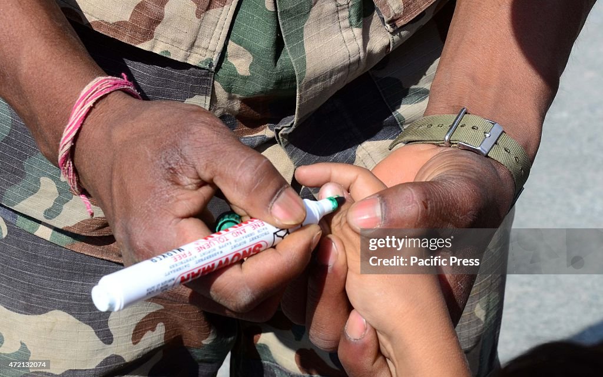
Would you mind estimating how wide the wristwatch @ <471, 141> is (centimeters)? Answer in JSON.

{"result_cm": 1.9}

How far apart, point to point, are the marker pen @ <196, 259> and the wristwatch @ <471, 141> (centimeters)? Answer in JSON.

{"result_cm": 18.2}

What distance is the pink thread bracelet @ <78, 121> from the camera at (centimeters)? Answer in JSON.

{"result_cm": 46.3}

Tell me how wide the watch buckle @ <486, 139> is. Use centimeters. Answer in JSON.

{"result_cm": 2.5}

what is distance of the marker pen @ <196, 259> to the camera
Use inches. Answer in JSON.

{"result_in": 17.1}

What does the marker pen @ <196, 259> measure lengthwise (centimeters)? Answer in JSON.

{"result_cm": 12.2}

